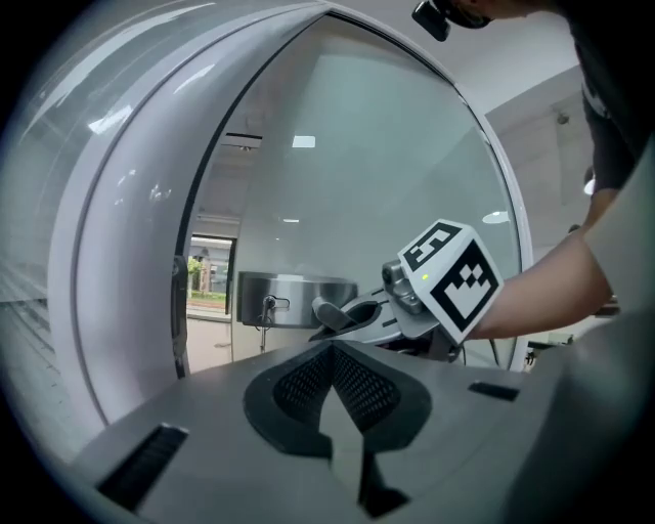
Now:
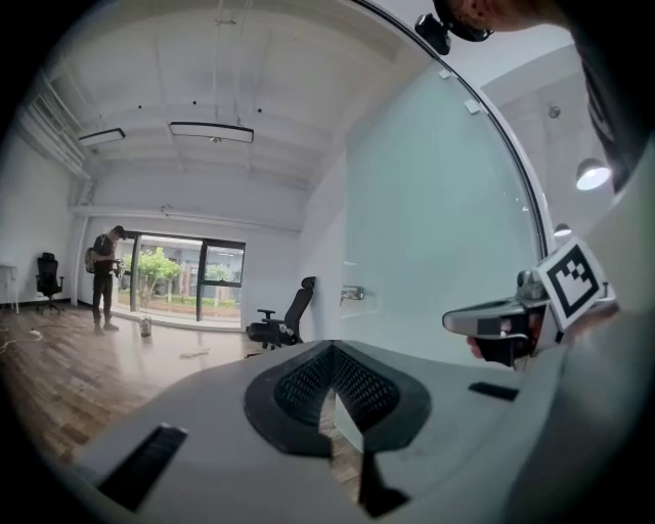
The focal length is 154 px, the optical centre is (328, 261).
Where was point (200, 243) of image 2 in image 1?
[230, 242]
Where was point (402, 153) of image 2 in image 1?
[420, 179]
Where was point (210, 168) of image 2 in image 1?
[237, 173]
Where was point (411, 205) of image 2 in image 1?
[426, 223]
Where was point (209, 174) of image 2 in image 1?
[236, 178]
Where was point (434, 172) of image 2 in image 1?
[444, 199]
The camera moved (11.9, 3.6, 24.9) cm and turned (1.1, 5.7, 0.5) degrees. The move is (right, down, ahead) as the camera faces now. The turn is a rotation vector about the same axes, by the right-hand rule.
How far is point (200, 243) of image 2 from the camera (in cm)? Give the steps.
Same point in image 1: (230, 242)
Lens distortion: too large to triangulate
Depth by eye ≈ 265.7 cm
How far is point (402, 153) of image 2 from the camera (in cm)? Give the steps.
Same point in image 1: (420, 179)
Lens distortion: too large to triangulate
Depth by eye ≈ 63.9 cm
